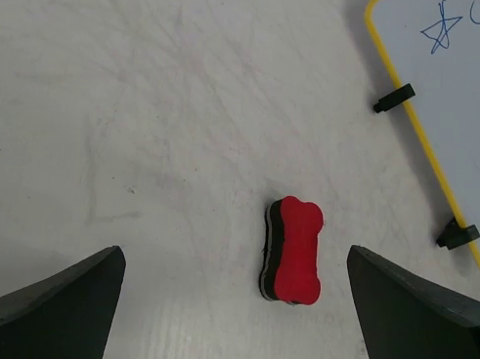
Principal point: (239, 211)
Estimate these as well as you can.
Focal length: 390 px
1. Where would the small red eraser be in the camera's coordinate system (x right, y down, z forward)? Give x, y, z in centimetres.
(3.3, 4.5, 24.6)
